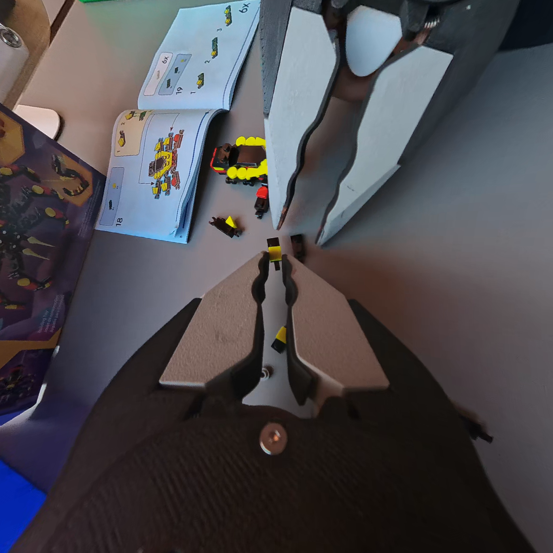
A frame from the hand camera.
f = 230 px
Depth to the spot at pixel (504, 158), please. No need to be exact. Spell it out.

fifteen centimetres

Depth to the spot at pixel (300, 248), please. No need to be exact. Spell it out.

sixteen centimetres

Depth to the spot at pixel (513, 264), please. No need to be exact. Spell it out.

thirteen centimetres

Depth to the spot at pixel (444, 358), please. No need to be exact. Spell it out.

thirteen centimetres

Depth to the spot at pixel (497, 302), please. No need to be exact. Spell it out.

thirteen centimetres

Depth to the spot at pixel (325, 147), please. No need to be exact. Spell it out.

eighteen centimetres

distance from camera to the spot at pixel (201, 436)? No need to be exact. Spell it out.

five centimetres

